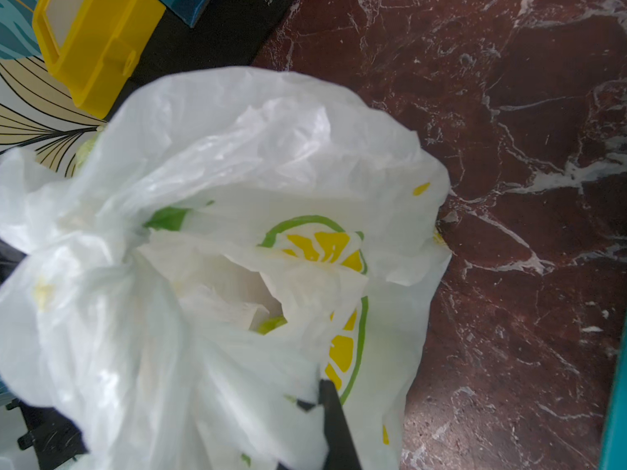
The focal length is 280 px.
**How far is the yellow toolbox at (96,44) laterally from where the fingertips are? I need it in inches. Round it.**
9 in to the left.

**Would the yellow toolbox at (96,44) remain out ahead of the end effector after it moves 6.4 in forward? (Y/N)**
Y.

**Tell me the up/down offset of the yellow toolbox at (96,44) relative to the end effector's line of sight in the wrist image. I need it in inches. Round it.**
5 in up.

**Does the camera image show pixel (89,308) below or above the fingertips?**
Above.

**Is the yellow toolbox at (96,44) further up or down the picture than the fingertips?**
Up.

